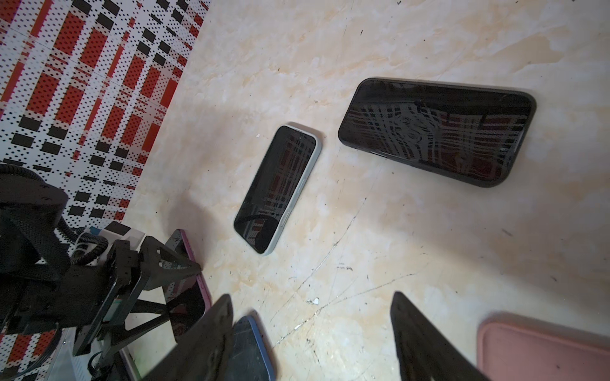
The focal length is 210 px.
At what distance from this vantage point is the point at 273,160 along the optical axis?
275mm

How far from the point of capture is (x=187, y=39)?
546mm

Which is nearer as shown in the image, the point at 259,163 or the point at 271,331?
the point at 271,331

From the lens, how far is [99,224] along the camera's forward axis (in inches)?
19.62

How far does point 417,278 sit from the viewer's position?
178 millimetres

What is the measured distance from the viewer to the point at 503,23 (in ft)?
0.619

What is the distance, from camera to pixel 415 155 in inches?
7.57

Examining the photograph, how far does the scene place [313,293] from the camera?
22.0 centimetres

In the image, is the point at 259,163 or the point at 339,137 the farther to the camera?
the point at 259,163

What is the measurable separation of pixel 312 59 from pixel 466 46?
178mm

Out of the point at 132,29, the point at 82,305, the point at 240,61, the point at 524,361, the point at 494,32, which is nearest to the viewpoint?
the point at 524,361

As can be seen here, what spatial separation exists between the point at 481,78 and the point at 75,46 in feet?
2.140

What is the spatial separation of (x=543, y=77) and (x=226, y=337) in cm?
26.9

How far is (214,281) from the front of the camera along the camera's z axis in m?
0.295

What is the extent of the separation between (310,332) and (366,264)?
0.086 meters

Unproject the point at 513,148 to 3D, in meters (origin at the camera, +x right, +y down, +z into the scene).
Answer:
(0.150, -0.026, 0.156)

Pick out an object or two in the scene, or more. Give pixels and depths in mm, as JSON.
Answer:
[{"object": "pink case", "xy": [544, 352], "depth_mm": 133}]

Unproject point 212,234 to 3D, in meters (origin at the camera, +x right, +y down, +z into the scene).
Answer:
(-0.143, 0.068, 0.318)
